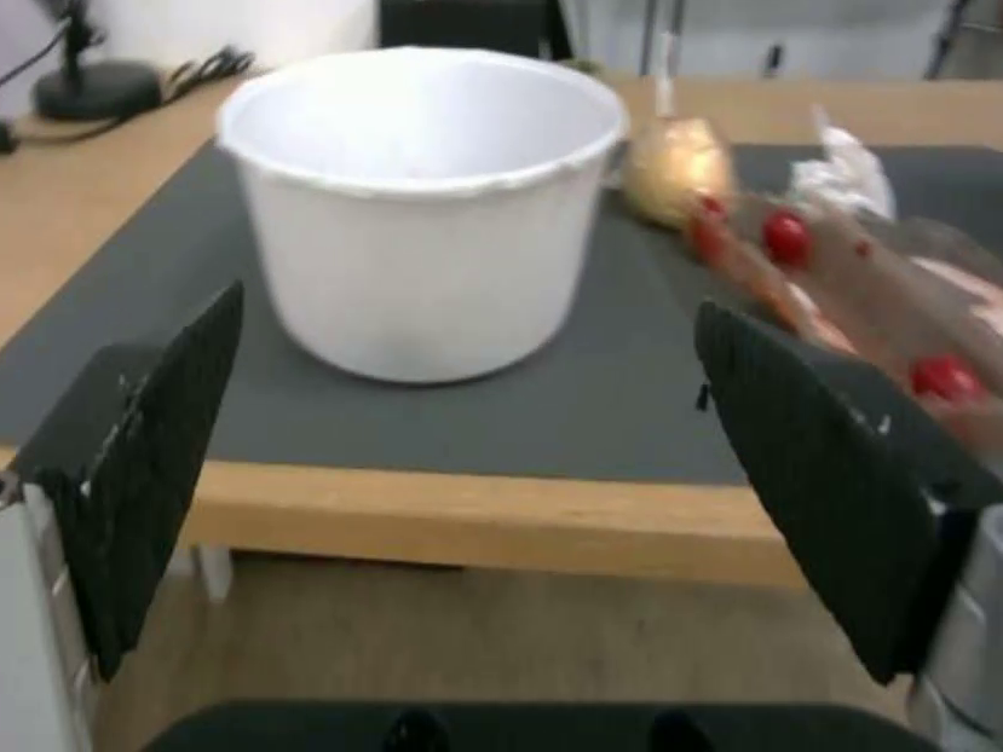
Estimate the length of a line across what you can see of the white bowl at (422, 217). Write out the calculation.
Physical size ≈ 21.3 cm
Edge pixels: (422, 48), (422, 381)
Size in the image = 381 − 48 = 333 px
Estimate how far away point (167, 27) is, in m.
0.856
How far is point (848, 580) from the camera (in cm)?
8.5
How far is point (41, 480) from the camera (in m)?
0.076
